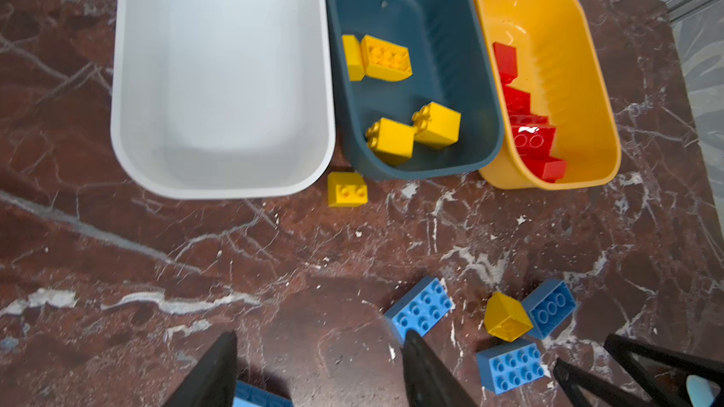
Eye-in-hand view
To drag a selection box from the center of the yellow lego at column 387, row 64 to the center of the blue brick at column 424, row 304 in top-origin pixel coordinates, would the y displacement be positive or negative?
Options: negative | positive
positive
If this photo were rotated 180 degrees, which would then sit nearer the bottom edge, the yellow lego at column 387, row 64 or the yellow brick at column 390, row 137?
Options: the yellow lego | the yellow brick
the yellow lego
